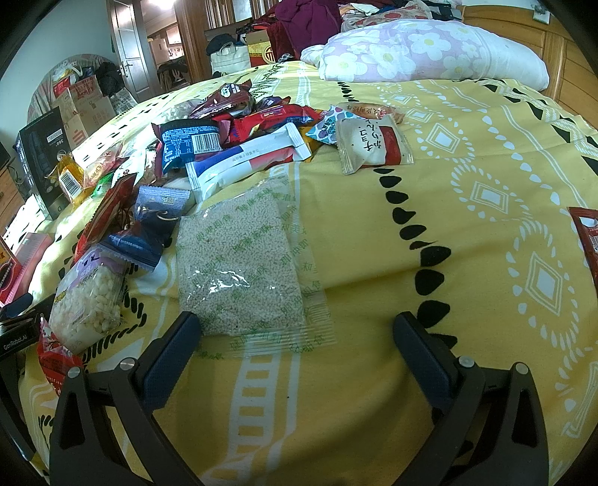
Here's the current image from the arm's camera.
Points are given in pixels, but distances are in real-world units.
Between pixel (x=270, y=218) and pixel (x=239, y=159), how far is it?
approx. 8.1 centimeters
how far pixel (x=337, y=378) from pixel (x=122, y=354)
approx. 11.2 centimeters
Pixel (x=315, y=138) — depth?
approx. 19.4 centimeters
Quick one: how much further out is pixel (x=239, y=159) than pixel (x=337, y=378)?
approx. 10.2 centimeters
